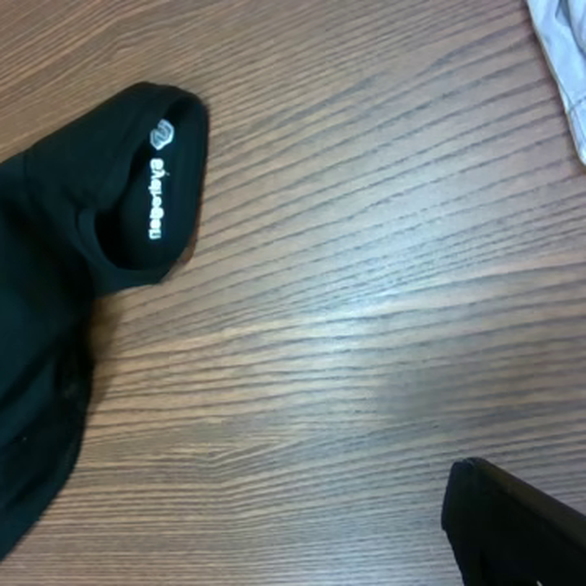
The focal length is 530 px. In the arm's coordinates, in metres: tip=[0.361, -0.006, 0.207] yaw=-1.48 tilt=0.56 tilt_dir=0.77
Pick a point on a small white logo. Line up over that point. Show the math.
Small white logo: pixel (161, 135)
Spot straight below the gripper: (360, 353)
Error right in the picture ≈ -0.120 m
Error up in the picture ≈ 0.132 m
Picture right, in the arm's axes = (cos(yaw), sin(yaw)) = (cos(-1.48), sin(-1.48)) = (0.091, -0.996)
Picture up, in the arm's axes = (-sin(yaw), cos(yaw)) = (0.996, 0.091)
Move = error right · picture right + error up · picture up = -0.120 · (0.091, -0.996) + 0.132 · (0.996, 0.091) = (0.121, 0.132) m
Target = tip + move = (0.361, -0.006) + (0.121, 0.132) = (0.482, 0.126) m
Length of the move = √(0.121² + 0.132²) = 0.179 m
Already lined up (within 0.02 m)? 0.179 ≥ 0.02, so no
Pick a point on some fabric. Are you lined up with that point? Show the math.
Fabric: pixel (64, 230)
Spot straight below the gripper: (360, 353)
Error right in the picture ≈ -0.189 m
Error up in the picture ≈ 0.074 m
Picture right, in the arm's axes = (cos(yaw), sin(yaw)) = (cos(-1.48), sin(-1.48)) = (0.091, -0.996)
Picture up, in the arm's axes = (-sin(yaw), cos(yaw)) = (0.996, 0.091)
Move = error right · picture right + error up · picture up = -0.189 · (0.091, -0.996) + 0.074 · (0.996, 0.091) = (0.057, 0.195) m
Target = tip + move = (0.361, -0.006) + (0.057, 0.195) = (0.418, 0.189) m
Length of the move = √(0.057² + 0.195²) = 0.203 m
Lined up (within 0.02 m)? 0.203 ≥ 0.02, so no
